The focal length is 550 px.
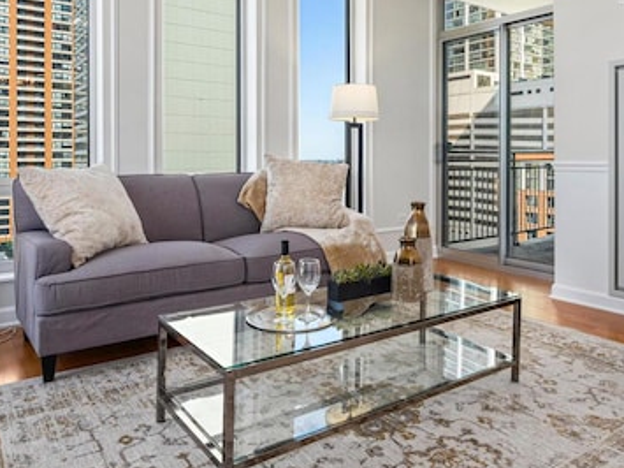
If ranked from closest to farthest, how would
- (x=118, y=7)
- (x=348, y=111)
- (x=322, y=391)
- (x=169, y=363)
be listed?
(x=322, y=391) → (x=169, y=363) → (x=118, y=7) → (x=348, y=111)

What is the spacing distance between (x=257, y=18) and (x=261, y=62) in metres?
0.34

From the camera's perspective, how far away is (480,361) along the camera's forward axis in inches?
92.8

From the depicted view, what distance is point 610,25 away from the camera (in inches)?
130

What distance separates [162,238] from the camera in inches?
131

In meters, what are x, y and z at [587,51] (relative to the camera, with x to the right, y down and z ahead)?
(1.87, -1.23, 3.45)

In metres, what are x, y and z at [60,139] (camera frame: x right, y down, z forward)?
(-1.60, -0.62, 3.56)

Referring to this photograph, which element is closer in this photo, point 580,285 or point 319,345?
point 319,345

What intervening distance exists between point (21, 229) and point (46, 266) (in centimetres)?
60

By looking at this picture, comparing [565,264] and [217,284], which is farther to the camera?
[565,264]

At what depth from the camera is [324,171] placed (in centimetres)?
370

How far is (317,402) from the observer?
6.81 feet

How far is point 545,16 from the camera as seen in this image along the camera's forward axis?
4147 mm

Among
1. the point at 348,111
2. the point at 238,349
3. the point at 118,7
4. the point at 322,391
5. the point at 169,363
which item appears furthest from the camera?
the point at 348,111

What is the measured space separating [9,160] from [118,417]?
6.60 ft

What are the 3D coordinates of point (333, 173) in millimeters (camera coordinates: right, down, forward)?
(152, -426, 3715)

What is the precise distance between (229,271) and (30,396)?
97cm

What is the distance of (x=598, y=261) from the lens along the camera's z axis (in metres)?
3.57

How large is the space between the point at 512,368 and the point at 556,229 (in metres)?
1.80

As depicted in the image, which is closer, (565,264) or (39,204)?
(39,204)

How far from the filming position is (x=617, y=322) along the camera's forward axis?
3.25m

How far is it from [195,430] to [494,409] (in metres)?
1.13

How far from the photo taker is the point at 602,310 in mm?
3536
